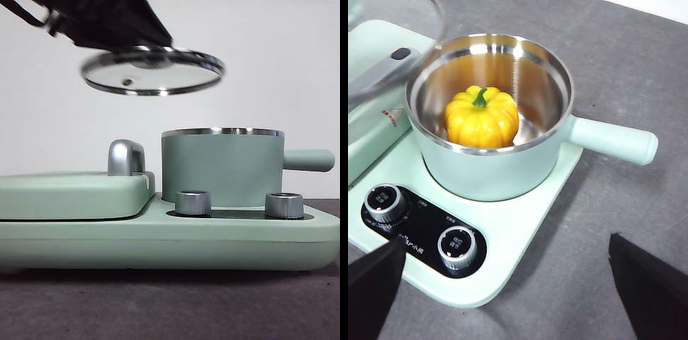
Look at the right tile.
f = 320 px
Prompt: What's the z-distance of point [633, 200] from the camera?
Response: ~15.6 in

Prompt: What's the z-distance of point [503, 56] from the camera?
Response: ~13.6 in

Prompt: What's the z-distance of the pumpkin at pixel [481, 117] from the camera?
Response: ~12.6 in

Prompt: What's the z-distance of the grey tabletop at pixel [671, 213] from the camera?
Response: ~15.3 in

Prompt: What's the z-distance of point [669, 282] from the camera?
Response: ~3.4 in

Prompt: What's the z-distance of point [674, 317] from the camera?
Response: ~3.3 in

